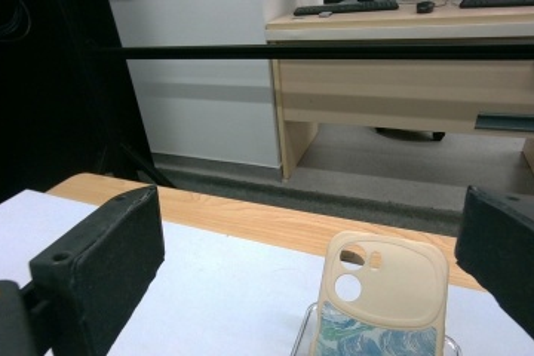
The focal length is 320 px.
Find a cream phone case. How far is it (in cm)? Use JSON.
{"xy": [381, 313], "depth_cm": 21.0}
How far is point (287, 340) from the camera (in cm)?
29.0
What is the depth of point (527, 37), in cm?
97.5
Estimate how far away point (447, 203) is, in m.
1.417
